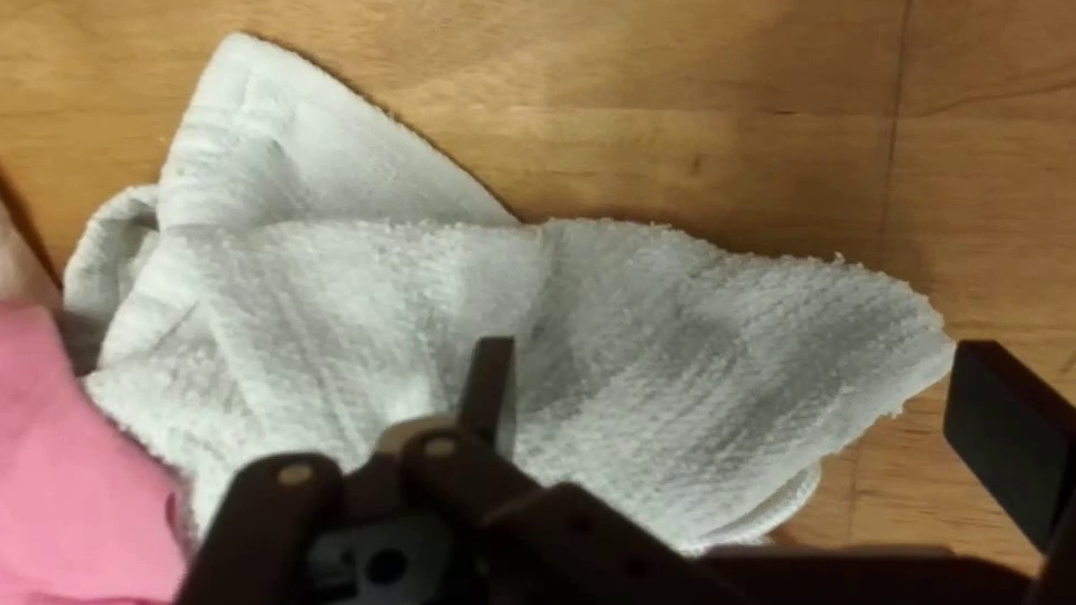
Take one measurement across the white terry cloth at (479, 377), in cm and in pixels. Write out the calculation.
Real span ≈ 19.4 cm
Endpoints: (87, 230), (804, 500)
Span in pixels = √((804 - 87)² + (500 - 230)²) = 766 px
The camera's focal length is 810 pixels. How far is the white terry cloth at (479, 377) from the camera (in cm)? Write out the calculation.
Depth = focal length · real span / span in pixels = 810 · 19.4 / 766 = 20.5 cm
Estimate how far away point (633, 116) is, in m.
0.21
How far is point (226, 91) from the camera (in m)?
0.22
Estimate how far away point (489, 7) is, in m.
0.21
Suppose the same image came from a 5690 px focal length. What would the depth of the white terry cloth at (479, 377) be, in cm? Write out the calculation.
Depth = focal length · real span / span in pixels = 5690 · 19.4 / 766 = 144.1 cm
